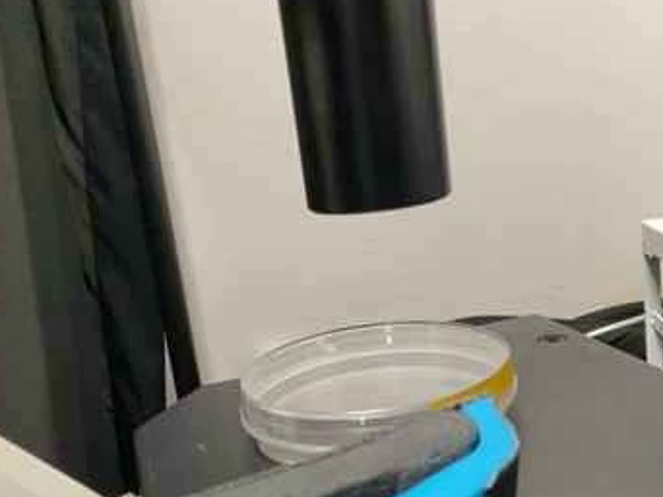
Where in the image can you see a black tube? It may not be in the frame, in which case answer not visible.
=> column 363, row 84
